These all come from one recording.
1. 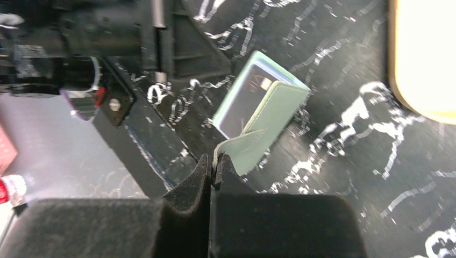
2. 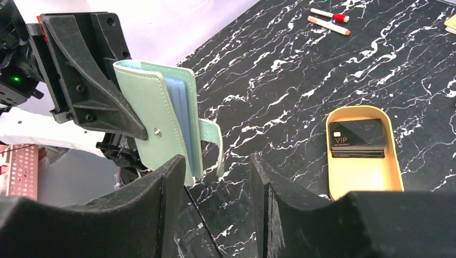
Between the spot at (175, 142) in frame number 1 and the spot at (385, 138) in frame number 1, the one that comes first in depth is the spot at (385, 138) in frame number 1.
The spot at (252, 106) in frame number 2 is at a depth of 22 in.
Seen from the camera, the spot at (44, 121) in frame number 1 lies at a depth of 20 in.
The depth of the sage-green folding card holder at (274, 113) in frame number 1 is 8 in.
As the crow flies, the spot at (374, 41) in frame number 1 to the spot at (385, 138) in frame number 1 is 4 in.
